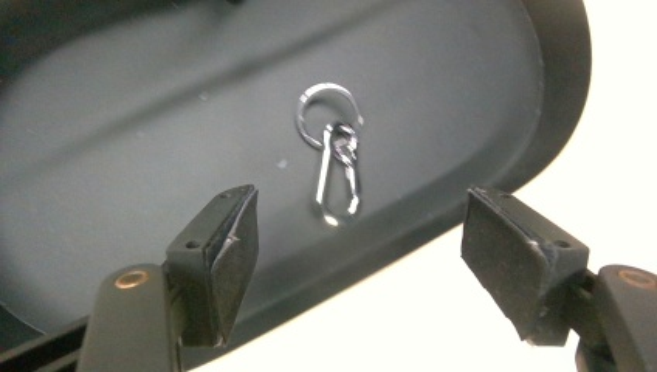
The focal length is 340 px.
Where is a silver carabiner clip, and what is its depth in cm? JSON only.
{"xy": [341, 137], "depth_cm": 16.7}
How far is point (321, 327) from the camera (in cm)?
15.8
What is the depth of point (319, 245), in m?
0.162
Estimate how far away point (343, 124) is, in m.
0.168
